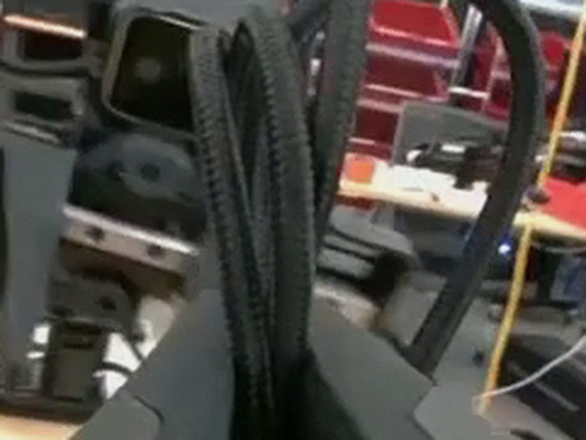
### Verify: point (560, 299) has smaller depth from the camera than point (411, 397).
no

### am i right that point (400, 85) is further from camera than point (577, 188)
yes

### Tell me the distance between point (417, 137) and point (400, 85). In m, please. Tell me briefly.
The distance of point (417, 137) from point (400, 85) is about 1.41 m.

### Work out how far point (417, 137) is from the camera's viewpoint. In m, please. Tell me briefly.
In this image, the depth of point (417, 137) is roughly 2.87 m.

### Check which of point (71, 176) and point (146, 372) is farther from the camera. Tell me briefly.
Of point (71, 176) and point (146, 372), the camera is farther from point (71, 176).

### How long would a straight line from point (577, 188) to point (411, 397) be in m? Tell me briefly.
Measured point to point, point (577, 188) and point (411, 397) are 2.82 m apart.

